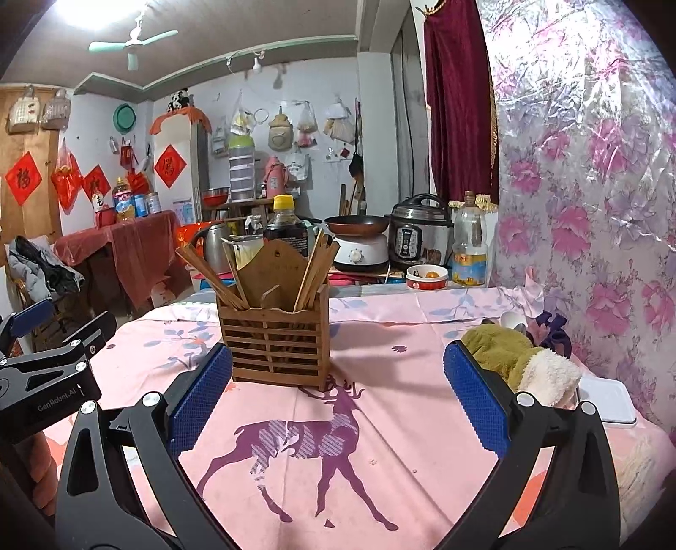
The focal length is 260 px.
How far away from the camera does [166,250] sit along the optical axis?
5.947 ft

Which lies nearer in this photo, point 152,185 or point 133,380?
point 133,380

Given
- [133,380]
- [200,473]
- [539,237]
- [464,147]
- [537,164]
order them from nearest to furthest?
[200,473], [133,380], [537,164], [539,237], [464,147]

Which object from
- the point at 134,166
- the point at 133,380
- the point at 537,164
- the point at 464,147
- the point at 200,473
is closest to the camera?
the point at 200,473

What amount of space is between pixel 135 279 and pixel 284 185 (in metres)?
1.431

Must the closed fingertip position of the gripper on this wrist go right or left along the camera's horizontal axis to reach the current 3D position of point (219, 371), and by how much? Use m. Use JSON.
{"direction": "left", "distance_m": 0.051}

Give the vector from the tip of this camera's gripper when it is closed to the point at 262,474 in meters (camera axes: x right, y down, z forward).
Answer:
(-0.074, 0.157, 0.054)

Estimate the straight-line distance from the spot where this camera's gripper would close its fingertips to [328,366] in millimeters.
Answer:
257

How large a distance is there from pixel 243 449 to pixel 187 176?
2.530 metres

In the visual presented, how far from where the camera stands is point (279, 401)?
30.0cm

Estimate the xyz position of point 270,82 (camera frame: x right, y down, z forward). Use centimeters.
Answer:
(-69.6, -191.0, 207.0)

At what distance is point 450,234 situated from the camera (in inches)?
36.29

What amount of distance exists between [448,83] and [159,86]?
9.362ft

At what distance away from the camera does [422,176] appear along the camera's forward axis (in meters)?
2.183

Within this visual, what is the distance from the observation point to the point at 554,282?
43.1cm

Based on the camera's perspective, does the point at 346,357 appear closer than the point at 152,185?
Yes

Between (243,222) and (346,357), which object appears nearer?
(346,357)

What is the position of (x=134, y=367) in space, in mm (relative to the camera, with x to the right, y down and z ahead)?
(-358, 170, 328)

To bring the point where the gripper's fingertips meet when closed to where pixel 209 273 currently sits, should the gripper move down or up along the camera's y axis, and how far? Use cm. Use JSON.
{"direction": "up", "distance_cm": 3.3}

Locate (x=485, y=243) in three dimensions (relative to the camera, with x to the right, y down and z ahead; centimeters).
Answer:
(43.1, -8.1, 67.7)

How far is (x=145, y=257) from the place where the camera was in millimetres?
1545

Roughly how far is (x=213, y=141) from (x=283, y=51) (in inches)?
45.68

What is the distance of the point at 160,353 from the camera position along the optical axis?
389mm

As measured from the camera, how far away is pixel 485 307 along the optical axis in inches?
21.26

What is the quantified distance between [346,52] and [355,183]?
1368 millimetres

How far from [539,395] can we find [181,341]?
1.972 ft

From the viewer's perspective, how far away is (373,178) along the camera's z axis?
7.242ft
